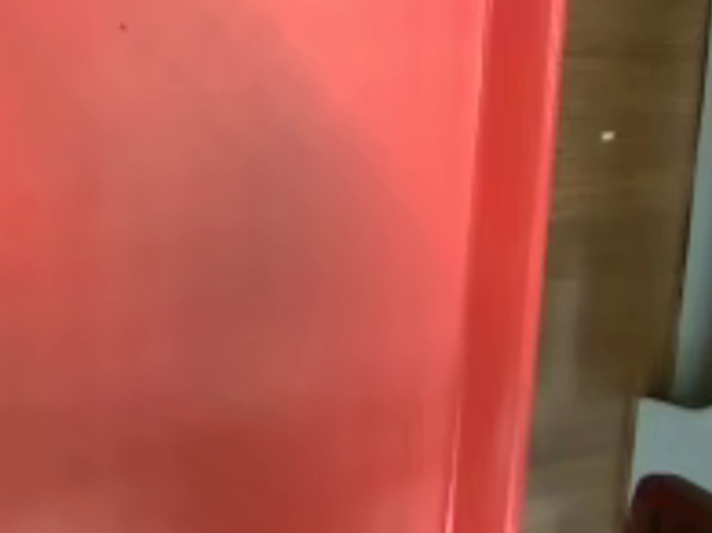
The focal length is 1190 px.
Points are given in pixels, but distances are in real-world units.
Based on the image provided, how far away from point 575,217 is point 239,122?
147mm

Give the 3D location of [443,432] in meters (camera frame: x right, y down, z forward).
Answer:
(0.024, 0.049, 0.386)

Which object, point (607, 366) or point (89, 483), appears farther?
point (607, 366)

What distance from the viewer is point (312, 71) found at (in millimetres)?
313

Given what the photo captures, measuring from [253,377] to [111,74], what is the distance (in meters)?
0.097

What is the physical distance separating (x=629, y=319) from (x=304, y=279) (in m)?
0.156

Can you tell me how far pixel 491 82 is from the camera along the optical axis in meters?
0.358

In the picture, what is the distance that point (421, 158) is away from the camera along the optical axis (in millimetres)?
349

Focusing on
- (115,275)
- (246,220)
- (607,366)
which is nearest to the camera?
(115,275)

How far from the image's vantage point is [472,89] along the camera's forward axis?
0.357m

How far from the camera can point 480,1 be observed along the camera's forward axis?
0.350 meters

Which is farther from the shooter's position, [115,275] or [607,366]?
[607,366]

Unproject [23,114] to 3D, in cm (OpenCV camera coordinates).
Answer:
(-7.3, -3.3, 25.6)

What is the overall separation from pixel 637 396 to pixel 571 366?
0.138 ft

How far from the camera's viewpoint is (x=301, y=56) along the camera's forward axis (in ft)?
1.012

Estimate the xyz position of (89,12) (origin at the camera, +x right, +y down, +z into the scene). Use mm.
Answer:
(-59, -57, 261)

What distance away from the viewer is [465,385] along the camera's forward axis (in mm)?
385

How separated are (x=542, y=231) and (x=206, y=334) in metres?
0.114

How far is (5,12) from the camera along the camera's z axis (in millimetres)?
247

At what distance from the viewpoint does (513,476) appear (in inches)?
15.50

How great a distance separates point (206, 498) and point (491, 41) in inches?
5.97

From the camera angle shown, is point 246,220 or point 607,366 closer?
point 246,220

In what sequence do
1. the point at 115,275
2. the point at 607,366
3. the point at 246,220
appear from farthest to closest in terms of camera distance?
the point at 607,366, the point at 246,220, the point at 115,275
